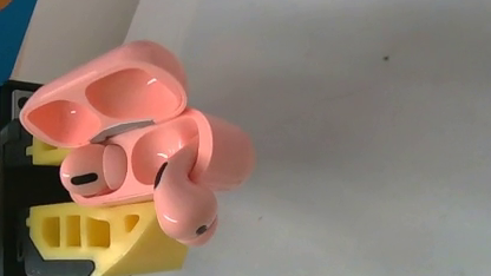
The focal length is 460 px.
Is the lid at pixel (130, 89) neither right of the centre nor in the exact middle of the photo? yes
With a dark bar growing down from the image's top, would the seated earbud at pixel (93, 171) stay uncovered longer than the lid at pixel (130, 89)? yes
